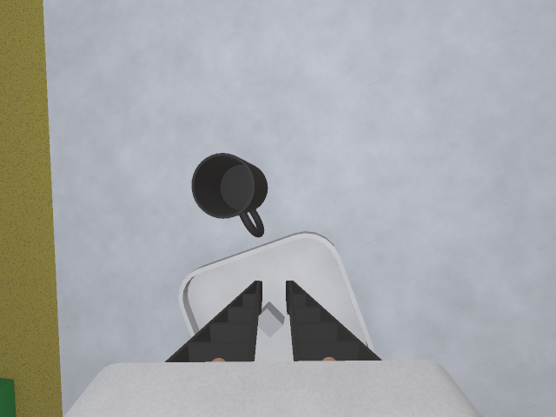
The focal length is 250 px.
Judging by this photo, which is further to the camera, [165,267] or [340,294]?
[165,267]

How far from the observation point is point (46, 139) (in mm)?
1079

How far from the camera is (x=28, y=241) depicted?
112.2cm

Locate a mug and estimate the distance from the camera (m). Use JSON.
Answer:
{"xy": [230, 189], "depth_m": 0.365}

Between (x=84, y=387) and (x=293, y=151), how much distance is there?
1.741 ft

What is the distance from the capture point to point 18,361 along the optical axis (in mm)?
1169

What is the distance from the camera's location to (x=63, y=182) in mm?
402

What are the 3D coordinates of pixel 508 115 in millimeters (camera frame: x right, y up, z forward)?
(298, 121, 317)

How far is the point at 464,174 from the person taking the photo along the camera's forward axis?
1.077ft

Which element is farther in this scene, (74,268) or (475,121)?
(74,268)

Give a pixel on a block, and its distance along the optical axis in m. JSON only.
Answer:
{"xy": [270, 320], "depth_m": 0.346}

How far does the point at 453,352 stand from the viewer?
0.344 metres

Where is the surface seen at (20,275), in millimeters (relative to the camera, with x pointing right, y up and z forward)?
(-1194, -312, 1138)

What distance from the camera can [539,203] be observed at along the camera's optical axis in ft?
1.048

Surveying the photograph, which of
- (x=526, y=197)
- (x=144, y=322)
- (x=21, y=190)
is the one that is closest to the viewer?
(x=526, y=197)

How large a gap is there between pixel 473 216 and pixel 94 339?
2.018ft

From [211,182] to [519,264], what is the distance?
0.426m

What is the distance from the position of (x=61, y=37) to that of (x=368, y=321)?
642mm

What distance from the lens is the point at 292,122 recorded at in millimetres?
352
